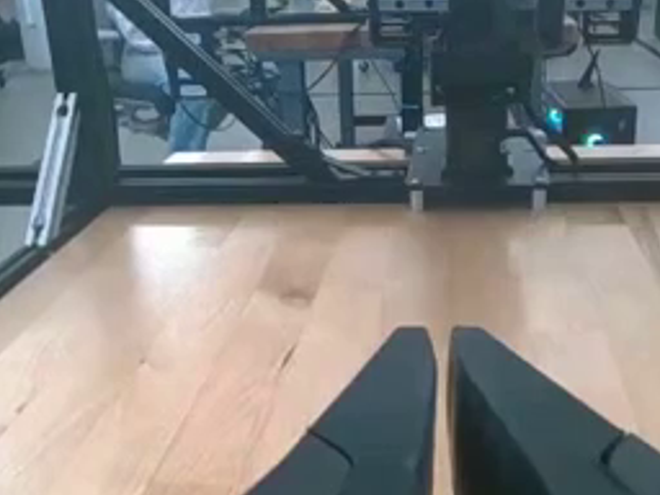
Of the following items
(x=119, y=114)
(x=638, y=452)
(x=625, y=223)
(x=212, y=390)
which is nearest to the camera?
(x=638, y=452)

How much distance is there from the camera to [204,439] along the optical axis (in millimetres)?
430

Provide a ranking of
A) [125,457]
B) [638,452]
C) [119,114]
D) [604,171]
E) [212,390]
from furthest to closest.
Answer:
[119,114] → [604,171] → [212,390] → [125,457] → [638,452]

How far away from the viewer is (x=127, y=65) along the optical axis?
85.5cm

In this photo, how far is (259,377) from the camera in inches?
19.15

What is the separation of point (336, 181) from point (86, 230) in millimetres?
227

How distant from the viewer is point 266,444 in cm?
42.5

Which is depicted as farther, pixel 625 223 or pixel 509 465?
pixel 625 223

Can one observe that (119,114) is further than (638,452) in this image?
Yes

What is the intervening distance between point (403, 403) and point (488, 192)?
66.5cm

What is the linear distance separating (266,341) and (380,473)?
46.1cm

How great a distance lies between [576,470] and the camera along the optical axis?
0.071 metres

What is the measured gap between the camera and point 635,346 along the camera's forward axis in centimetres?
49.8

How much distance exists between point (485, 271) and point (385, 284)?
77 mm

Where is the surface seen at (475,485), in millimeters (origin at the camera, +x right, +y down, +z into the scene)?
(16, 27, 94)

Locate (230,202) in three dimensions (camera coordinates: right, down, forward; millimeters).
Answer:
(-92, -42, 790)

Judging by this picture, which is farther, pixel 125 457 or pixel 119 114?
pixel 119 114

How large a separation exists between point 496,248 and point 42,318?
337 millimetres

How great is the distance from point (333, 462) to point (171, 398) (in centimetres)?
41.3

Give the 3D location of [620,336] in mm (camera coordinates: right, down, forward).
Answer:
(179, 55, 509)

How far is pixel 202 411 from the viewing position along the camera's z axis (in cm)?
45.7

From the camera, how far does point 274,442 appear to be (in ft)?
1.400

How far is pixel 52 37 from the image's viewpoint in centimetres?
73.3
